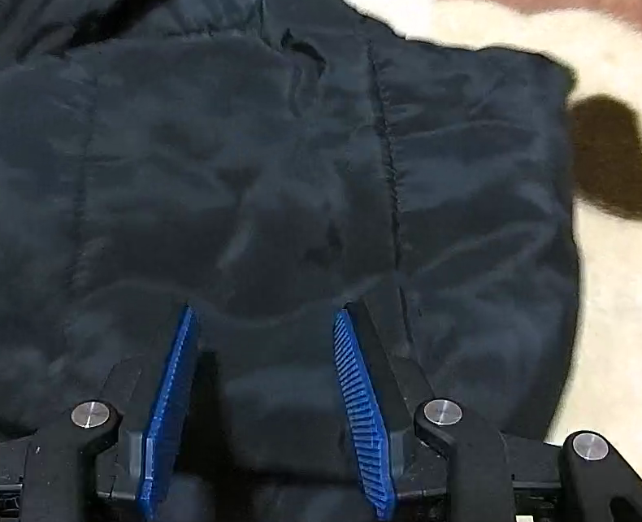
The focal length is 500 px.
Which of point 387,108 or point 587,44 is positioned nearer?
point 387,108

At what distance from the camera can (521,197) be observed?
0.16 metres

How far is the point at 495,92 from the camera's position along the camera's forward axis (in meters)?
0.18

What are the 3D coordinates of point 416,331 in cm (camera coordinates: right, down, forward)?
(2.8, 2.1, 14.3)

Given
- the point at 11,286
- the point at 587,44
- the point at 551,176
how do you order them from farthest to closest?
the point at 587,44 > the point at 551,176 > the point at 11,286

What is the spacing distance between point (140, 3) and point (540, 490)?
24.4cm

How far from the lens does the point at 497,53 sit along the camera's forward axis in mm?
197

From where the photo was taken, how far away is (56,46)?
201 millimetres

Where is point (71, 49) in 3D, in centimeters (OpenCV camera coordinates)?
(-11.8, -9.8, 20.0)

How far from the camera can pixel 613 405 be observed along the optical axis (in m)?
0.17

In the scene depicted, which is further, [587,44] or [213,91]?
[587,44]

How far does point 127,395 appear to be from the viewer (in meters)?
0.08

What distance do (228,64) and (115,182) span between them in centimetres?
7.1

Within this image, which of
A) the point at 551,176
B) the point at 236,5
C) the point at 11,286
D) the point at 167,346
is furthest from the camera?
the point at 236,5

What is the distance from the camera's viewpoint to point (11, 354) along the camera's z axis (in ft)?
0.45

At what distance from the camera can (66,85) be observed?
17.7cm

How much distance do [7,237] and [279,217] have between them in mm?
94

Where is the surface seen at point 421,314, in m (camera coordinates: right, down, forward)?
(0.030, 0.016, 0.145)

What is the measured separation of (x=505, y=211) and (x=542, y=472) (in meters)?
0.10

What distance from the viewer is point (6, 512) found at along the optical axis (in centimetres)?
6.2

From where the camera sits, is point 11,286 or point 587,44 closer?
point 11,286

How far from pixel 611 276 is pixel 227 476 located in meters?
0.17
